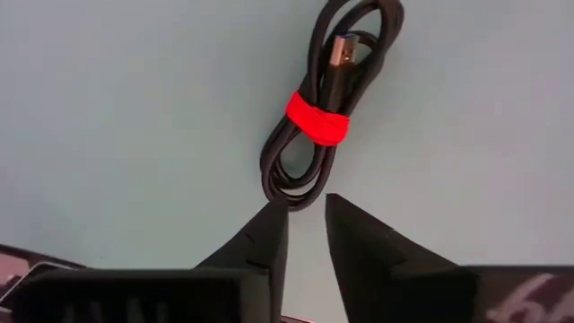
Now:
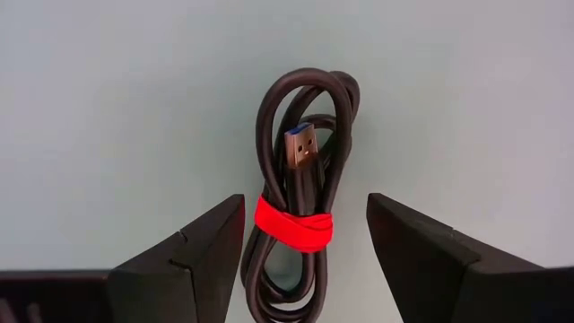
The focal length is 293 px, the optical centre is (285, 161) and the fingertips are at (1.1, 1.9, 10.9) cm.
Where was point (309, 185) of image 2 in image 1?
[340, 88]
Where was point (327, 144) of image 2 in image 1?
[362, 63]
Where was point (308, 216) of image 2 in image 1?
[332, 113]
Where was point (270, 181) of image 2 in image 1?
[311, 74]
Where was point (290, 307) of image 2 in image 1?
[293, 192]
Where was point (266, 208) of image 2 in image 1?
[299, 101]
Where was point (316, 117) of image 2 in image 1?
[362, 33]
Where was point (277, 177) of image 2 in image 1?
[318, 71]
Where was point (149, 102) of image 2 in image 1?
out of view
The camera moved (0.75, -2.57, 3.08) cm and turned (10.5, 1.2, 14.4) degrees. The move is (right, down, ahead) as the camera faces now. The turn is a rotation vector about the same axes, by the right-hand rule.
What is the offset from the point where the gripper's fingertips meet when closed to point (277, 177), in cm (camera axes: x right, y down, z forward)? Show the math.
In image 1: (318, 71)
Lens distortion: small
Corrected for the turn = (318, 71) rotated by (-10.5, -1.2, -14.4) degrees = (295, 122)
Disparity in y = 122 - 177 = -55 px
Pixels from centre = 122 - 161 = -39 px
Depth = (focal length * move down - pixels from centre * move ahead) / disparity = (293 * (-2.57) - (-39) * 3.08) / (-55) = (-753.01 - (-120.12)) / (-55) = -632.89 / (-55) = 11.5 cm
Right of the camera = (x - centre x) * depth / focal length = (277 - 285) * 11.5 / 293 = -0.3 cm
Down from the camera = (y - centre y) * depth / focal length = (177 - 161) * 11.5 / 293 = 0.6 cm
Offset = (right, down, depth) - fingertips = (-0.3, 0.6, 11.5) - (1.1, 1.9, 10.9) = (-1.4, -1.3, 0.6) cm
Between the fingers? maybe
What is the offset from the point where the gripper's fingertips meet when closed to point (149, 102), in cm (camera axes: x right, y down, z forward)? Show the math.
In image 1: out of view, so can't triangulate
Estimated depth ~ 12.7 cm
Right of the camera = (x - centre x) * depth / focal length = (149 - 285) * 12.7 / 293 = -5.9 cm
Down from the camera = (y - centre y) * depth / focal length = (102 - 161) * 12.7 / 293 = -2.6 cm
Offset = (right, down, depth) - fingertips = (-5.9, -2.6, 12.7) - (1.1, 1.9, 10.9) = (-7.0, -4.5, 1.8) cm
Between the fingers? no
